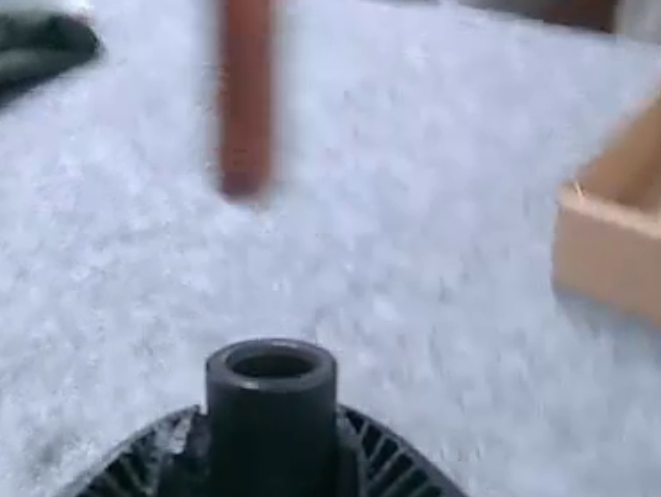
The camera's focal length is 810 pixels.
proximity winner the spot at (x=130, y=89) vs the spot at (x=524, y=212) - the spot at (x=524, y=212)
